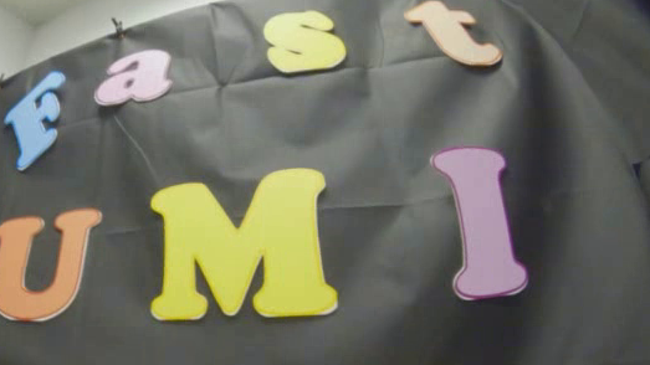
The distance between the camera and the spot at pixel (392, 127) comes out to 89 centimeters.
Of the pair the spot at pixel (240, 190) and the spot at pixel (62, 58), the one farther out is the spot at pixel (62, 58).
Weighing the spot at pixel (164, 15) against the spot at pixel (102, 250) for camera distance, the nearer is the spot at pixel (102, 250).
